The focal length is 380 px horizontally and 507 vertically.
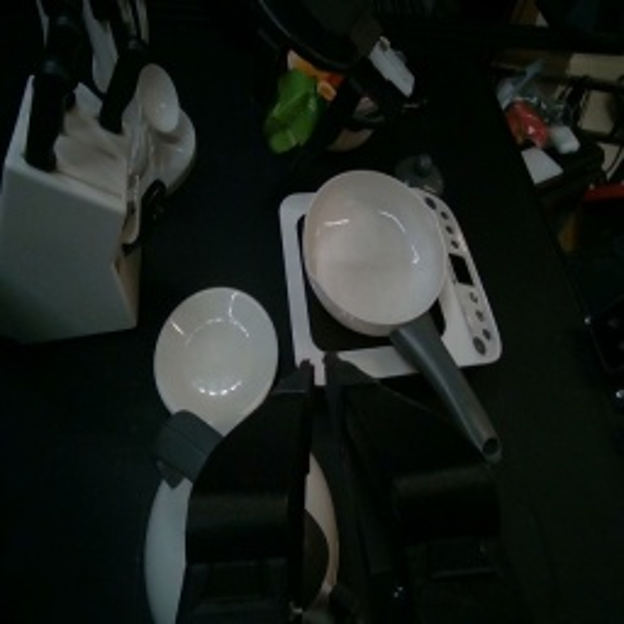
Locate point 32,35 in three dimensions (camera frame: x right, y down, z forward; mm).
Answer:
(-352, -263, 476)

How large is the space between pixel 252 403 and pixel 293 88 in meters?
0.206

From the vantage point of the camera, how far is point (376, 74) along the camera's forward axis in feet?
0.907

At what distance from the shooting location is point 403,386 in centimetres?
32.9

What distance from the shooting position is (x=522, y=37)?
57.8cm

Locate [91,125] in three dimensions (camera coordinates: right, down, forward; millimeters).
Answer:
(-158, -101, 270)

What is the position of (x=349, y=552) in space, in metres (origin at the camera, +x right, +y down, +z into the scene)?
(0.026, 0.127, 0.270)

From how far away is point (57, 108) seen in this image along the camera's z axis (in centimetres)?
22.4

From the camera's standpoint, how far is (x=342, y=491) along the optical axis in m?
0.287

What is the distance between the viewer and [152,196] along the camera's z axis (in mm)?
308

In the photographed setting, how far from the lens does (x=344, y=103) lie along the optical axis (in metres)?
0.297

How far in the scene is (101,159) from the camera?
265 millimetres

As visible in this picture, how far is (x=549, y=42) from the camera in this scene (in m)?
0.580
